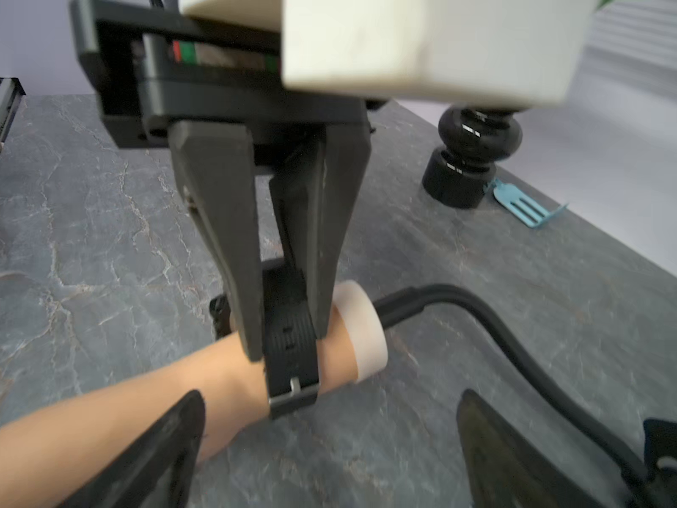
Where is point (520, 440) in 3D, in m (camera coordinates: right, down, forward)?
(0.046, 0.044, 0.075)

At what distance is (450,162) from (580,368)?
254mm

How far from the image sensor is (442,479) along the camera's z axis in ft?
0.61

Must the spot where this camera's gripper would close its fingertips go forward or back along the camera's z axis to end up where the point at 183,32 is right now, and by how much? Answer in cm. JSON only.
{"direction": "back", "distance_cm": 1.8}

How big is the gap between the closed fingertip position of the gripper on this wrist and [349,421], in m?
0.12

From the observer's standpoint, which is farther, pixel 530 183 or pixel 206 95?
pixel 530 183

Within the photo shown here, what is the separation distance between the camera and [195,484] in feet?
0.53

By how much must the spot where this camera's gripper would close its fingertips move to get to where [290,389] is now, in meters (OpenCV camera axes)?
(-0.018, 0.005, 0.026)

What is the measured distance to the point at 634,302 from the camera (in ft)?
1.10

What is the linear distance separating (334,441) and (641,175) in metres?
0.52

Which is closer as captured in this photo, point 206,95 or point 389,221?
point 206,95

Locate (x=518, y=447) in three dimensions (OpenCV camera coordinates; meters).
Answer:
(0.044, 0.044, 0.072)

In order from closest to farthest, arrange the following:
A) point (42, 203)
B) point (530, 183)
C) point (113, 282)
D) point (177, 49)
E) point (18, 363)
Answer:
point (177, 49), point (18, 363), point (113, 282), point (42, 203), point (530, 183)

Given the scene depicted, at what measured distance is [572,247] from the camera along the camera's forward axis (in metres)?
0.39

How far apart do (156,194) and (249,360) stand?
0.30m

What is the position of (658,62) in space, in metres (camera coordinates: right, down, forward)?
(0.413, -0.231, 0.379)

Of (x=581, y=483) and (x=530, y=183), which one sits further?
(x=530, y=183)

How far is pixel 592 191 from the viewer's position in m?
0.45

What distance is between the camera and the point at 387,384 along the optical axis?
221 mm

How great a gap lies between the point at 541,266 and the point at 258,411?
0.36m

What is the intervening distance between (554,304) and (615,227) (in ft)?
0.77

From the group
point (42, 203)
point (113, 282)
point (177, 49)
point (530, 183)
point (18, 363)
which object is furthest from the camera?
point (530, 183)

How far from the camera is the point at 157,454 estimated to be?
0.07 m

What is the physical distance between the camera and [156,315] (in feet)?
0.74

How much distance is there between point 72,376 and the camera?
0.614 feet

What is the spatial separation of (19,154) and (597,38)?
2.625ft

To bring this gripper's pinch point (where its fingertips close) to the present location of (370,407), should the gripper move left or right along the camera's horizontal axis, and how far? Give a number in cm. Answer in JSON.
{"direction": "right", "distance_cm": 2.6}
